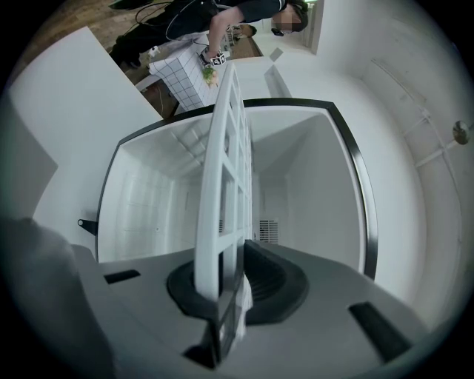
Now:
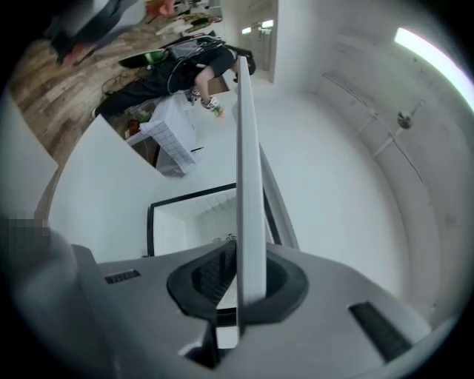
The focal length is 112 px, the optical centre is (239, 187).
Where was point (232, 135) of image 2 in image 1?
hidden
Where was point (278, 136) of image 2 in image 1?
hidden
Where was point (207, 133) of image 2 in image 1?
hidden
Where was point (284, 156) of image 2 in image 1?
hidden
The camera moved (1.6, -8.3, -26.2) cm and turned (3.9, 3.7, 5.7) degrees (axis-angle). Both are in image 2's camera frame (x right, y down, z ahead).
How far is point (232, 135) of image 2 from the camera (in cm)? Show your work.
Match in image 1: hidden, so can't triangulate
Depth ≈ 141.9 cm
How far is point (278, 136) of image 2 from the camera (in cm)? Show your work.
Match in image 1: hidden, so can't triangulate
Depth ≈ 121.0 cm
